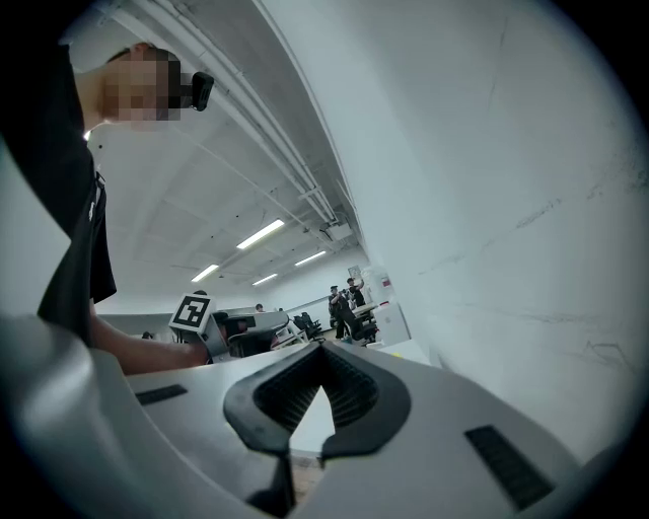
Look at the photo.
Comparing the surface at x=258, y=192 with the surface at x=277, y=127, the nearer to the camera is the surface at x=277, y=127.
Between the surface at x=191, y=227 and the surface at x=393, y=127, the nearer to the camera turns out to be the surface at x=393, y=127.
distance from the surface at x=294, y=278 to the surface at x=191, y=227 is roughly 3.31 m
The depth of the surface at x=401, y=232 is 0.58 m.
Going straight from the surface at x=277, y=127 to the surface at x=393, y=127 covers 1.43 m.
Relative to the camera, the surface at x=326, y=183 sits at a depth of 3.15 m.
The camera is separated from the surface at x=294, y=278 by 5.03 m.
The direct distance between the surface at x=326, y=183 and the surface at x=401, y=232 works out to 3.04 m.
